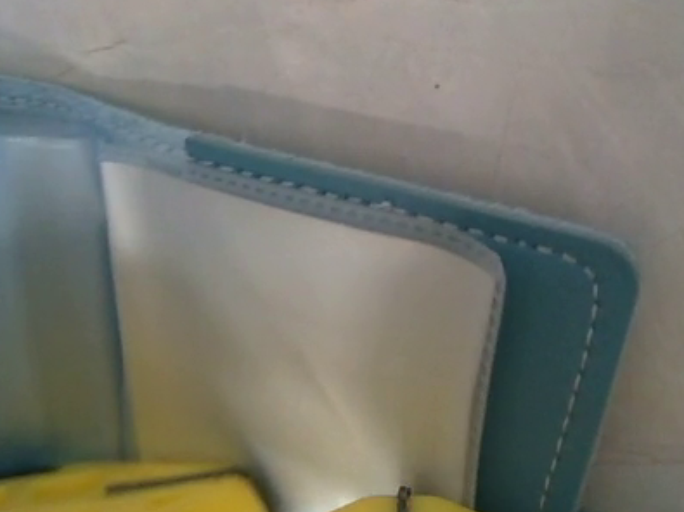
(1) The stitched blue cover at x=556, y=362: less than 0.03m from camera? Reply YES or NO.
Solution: NO
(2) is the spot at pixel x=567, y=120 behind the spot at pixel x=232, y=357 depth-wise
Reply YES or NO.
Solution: NO
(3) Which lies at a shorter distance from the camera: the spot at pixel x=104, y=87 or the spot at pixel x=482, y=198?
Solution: the spot at pixel x=482, y=198
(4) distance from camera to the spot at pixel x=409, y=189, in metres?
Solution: 0.081m
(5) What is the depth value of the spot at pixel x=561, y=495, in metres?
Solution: 0.082m
